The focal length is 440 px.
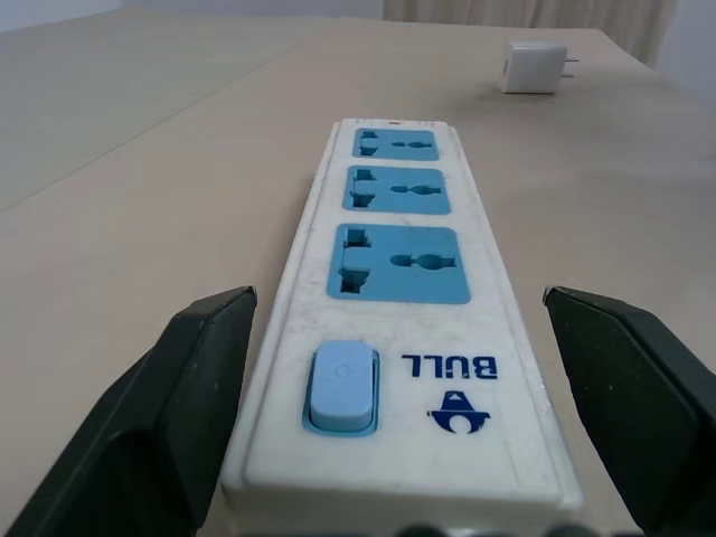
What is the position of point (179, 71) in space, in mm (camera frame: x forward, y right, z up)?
(417, -170, 191)

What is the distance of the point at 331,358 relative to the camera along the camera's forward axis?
0.08 meters

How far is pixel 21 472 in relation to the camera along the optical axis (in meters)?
0.11

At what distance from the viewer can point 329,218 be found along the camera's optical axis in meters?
0.13

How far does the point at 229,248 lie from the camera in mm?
184

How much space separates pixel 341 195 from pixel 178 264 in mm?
77

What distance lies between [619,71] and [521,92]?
0.15m

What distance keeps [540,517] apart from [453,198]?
99mm

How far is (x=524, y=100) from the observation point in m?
0.35

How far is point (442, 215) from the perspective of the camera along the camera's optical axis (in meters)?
0.14

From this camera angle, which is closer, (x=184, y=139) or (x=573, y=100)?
(x=184, y=139)

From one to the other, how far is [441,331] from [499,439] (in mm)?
26

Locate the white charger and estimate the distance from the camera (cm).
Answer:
(536,67), 34.2 cm

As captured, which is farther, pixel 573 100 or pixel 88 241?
pixel 573 100

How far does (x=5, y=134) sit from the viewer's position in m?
0.28

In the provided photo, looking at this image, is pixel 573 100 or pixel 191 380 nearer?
pixel 191 380

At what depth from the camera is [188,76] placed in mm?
399

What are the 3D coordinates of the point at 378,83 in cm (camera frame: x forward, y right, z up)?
(38.4, 1.8, 16.4)
